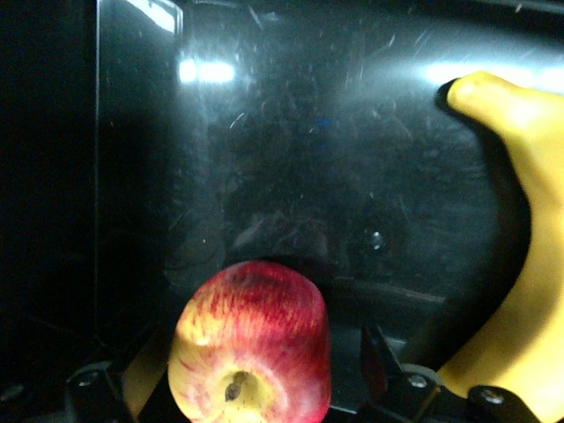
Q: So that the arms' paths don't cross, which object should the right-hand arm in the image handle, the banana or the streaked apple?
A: the banana
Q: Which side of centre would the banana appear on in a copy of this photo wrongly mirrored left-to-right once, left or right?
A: left
